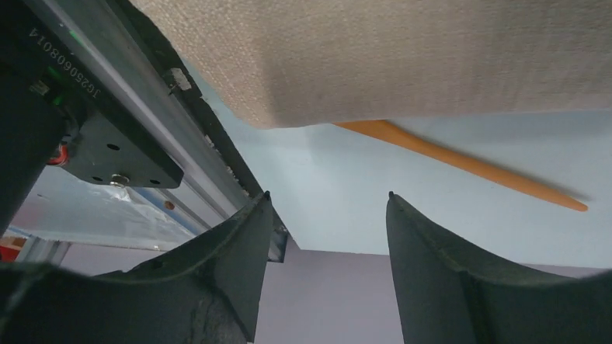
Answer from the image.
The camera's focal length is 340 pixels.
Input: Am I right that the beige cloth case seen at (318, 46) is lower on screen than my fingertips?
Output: No.
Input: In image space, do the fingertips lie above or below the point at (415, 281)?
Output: Above.
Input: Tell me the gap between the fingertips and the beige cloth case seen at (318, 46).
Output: About 78mm.
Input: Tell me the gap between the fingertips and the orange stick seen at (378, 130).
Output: About 38mm.
